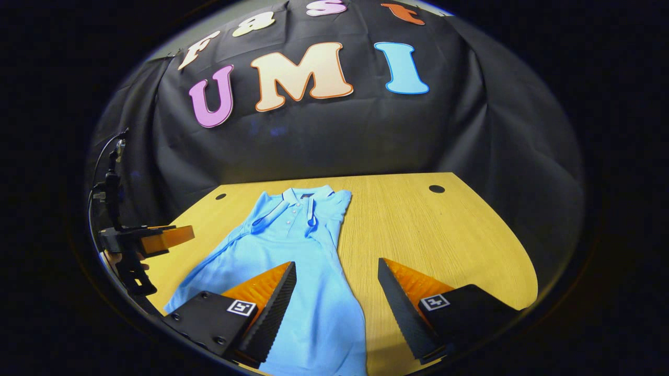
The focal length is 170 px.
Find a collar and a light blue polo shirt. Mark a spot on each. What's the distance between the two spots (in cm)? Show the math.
Collar: pixel (321, 192), depth ≈ 54.3 cm
Light blue polo shirt: pixel (286, 233), depth ≈ 36.8 cm
Offset across the image ≈ 12.8 cm
Depth offset = 54.3 - 36.8 = 17.5 cm
Straight-line distance = sqrt(offset across the image^2 + depth offset^2) = sqrt(12.8^2 + 17.5^2) = 21.7 cm
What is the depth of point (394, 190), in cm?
50.8
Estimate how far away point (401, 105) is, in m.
0.493
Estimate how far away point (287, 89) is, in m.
0.471
